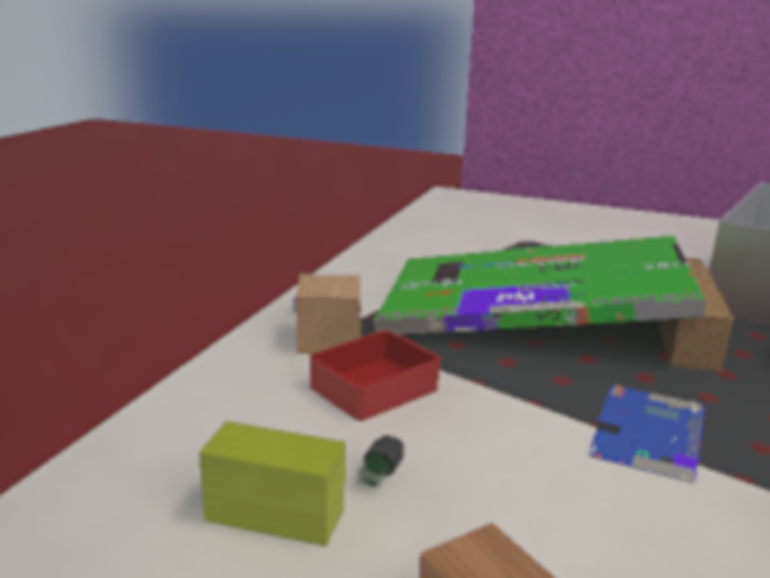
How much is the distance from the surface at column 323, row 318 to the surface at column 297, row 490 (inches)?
7.3
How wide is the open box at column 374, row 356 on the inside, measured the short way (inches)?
1.9
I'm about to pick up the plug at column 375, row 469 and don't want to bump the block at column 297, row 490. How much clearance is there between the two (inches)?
0.6
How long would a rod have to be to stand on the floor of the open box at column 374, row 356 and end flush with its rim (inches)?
0.8
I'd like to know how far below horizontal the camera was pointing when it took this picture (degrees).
22
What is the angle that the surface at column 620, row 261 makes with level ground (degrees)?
11
